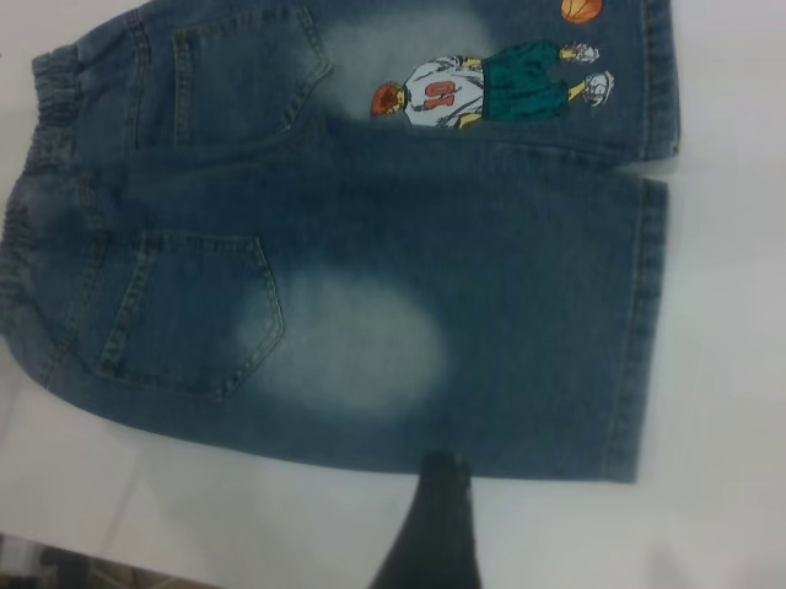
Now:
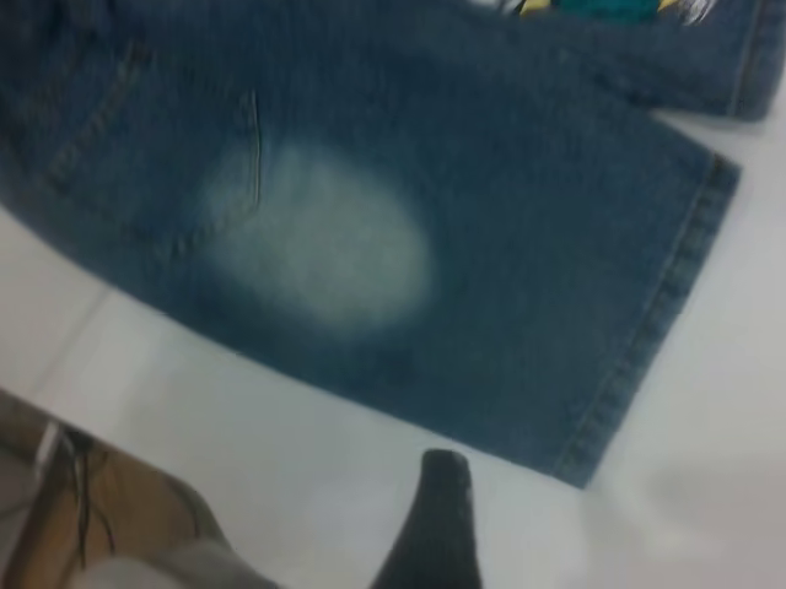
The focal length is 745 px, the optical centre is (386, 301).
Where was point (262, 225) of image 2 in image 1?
[292, 346]
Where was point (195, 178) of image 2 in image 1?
[226, 326]
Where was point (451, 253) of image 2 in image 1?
[456, 321]
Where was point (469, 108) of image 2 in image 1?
[436, 205]
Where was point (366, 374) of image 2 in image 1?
[416, 444]
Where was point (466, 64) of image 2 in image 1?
[422, 173]
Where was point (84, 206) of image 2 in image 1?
[137, 378]
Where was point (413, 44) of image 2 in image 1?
[376, 170]
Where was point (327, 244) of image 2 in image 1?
[351, 346]
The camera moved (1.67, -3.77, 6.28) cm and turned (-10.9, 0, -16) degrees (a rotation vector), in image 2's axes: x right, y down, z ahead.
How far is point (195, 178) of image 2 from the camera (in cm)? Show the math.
Same point in image 1: (226, 326)
Lens distortion: small
Without the rotation = (226, 326) rotated by (10.9, 0, 16) degrees = (242, 139)
Disparity in x = 242 - 195 = 47 px
Pixels from centre = 242 - 386 = -144 px
Depth = (focal length * move right - pixels from centre * move ahead) / disparity = (745 * 1.67 - (-144) * 6.28) / 47 = (1244.15 - (-904.32)) / 47 = 2148.47 / 47 = 45.7 cm
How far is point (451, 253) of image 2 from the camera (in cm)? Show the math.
Same point in image 1: (456, 321)
Lens distortion: small
Without the rotation = (456, 321) rotated by (10.9, 0, 16) degrees = (468, 199)
Disparity in y = 199 - 253 = -54 px
Pixels from centre = 199 - 301 = -102 px
Depth = (focal length * move down - pixels from centre * move ahead) / disparity = (745 * (-3.77) - (-102) * 6.28) / (-54) = (-2808.65 - (-640.56)) / (-54) = -2168.09 / (-54) = 40.1 cm
